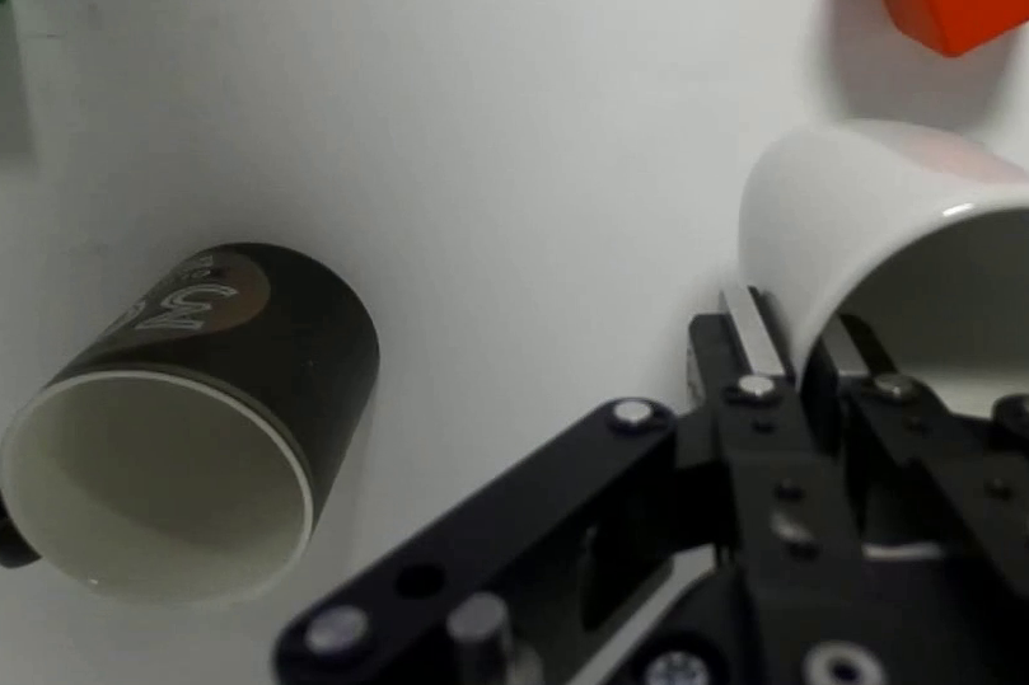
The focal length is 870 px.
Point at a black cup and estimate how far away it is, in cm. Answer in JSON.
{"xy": [173, 449], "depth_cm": 31.5}
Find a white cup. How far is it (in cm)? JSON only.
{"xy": [1020, 296], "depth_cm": 20.3}
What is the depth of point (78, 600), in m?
0.390
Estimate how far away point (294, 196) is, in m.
0.312
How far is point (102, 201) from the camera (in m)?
0.312
